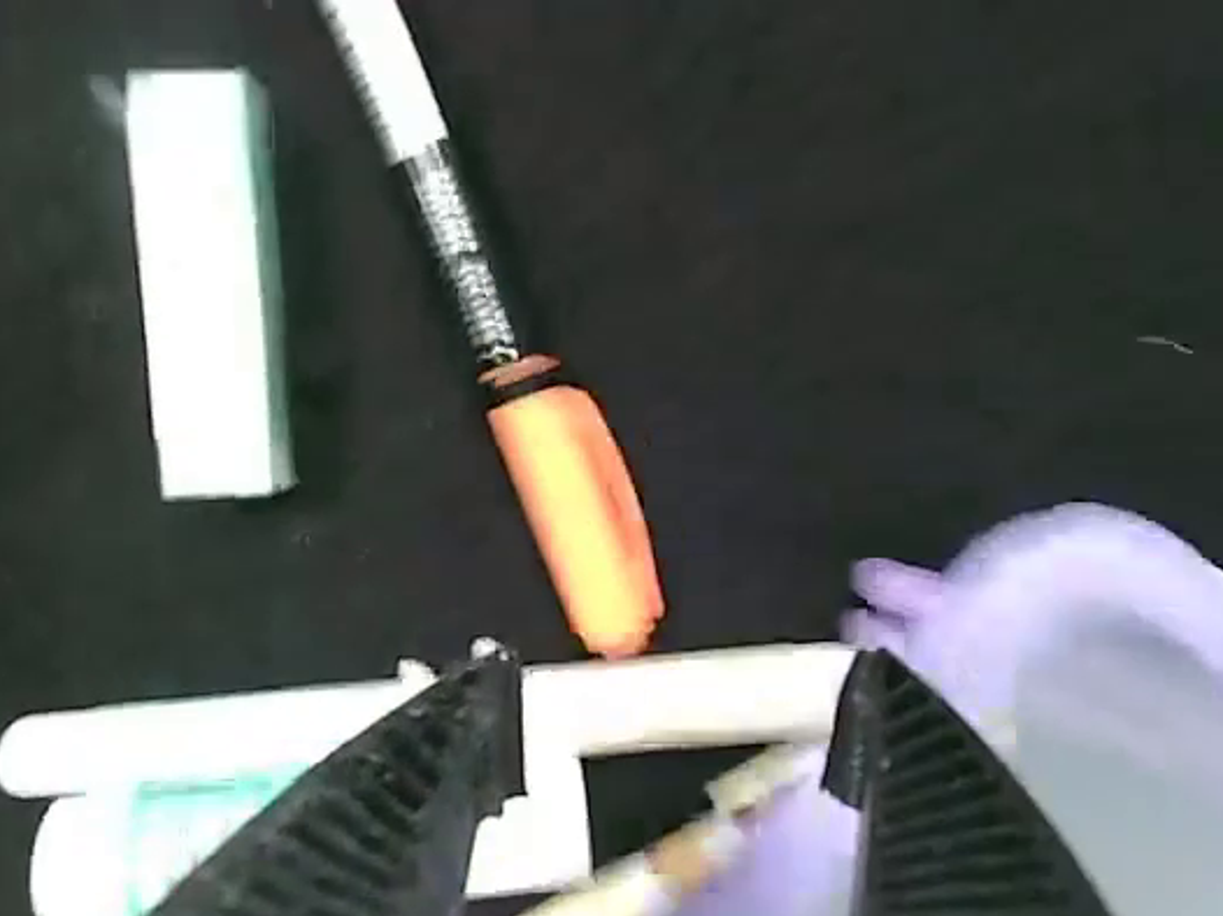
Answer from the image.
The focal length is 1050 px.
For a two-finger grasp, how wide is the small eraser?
0.021 m.
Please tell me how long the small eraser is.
0.067 m.
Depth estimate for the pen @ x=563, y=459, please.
0.175 m.
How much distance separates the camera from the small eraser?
0.165 m.
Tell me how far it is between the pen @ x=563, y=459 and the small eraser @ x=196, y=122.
0.078 m.
